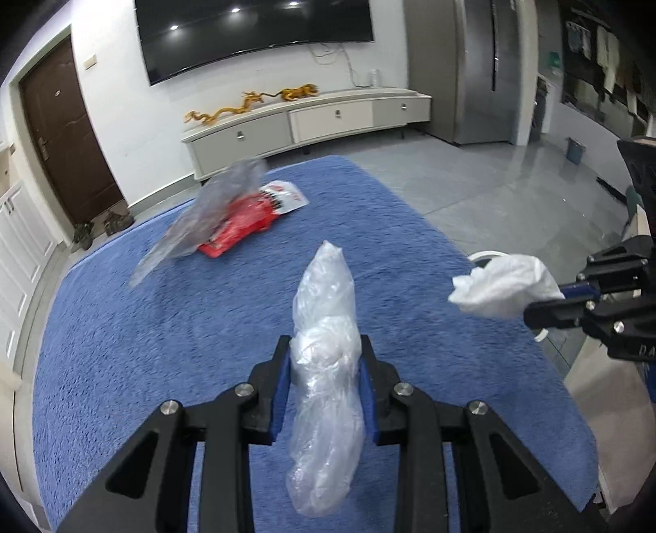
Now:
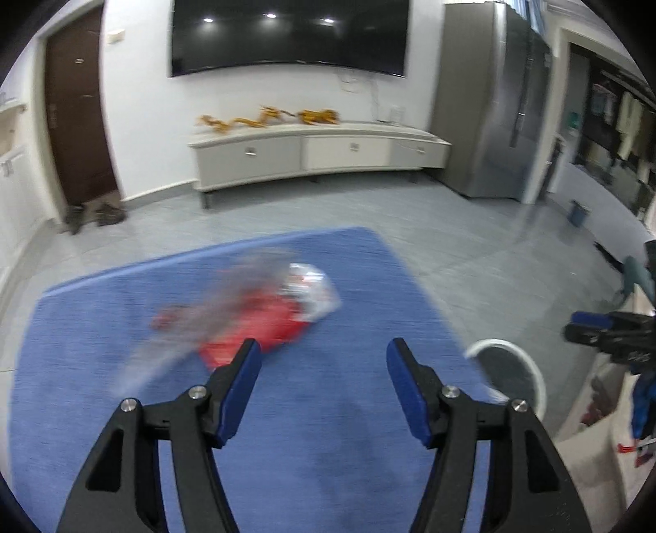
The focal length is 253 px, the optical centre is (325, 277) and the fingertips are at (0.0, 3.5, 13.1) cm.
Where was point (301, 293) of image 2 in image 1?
[279, 195]
